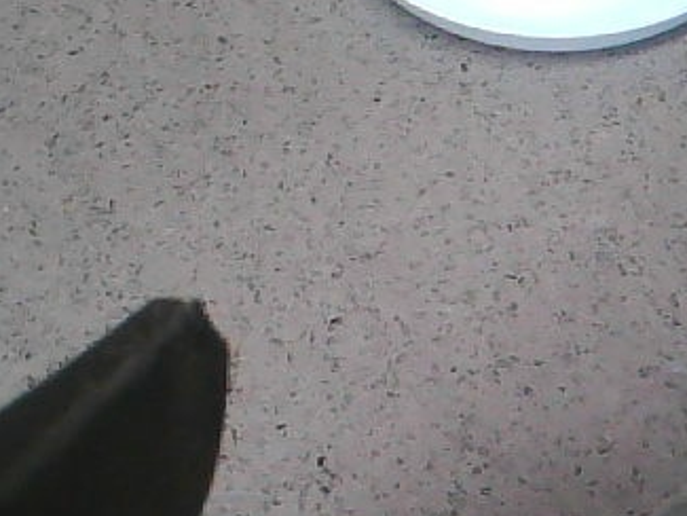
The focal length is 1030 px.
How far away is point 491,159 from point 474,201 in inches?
0.66

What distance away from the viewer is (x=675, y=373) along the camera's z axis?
0.972 feet

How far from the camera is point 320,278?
327mm

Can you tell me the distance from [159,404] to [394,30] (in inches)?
11.02

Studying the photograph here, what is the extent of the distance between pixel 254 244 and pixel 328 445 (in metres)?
0.070

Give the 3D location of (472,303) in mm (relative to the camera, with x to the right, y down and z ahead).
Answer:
(39, 14, 315)

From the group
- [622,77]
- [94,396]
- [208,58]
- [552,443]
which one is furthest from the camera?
[208,58]

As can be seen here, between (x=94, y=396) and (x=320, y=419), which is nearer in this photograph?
(x=94, y=396)

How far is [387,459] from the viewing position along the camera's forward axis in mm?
299

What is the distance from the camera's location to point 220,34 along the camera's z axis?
377 mm

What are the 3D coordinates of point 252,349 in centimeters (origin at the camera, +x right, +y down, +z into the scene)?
(-2.7, 2.7, 32.0)

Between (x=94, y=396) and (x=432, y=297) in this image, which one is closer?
(x=94, y=396)

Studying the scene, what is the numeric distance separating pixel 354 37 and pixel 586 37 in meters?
0.084

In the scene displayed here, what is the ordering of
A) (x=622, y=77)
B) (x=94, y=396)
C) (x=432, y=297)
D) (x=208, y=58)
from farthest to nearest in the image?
(x=208, y=58)
(x=622, y=77)
(x=432, y=297)
(x=94, y=396)

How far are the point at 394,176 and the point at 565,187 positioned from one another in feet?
0.184

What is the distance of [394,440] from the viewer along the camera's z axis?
0.301 m

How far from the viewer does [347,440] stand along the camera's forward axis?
0.303 meters

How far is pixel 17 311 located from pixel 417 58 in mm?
152

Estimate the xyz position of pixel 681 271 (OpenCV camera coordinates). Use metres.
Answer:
(0.103, 0.005, 0.309)

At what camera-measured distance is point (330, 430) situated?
30.5cm

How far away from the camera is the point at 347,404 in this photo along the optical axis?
12.12 inches

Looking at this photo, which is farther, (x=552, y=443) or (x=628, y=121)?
(x=628, y=121)

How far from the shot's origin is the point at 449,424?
30.0 cm
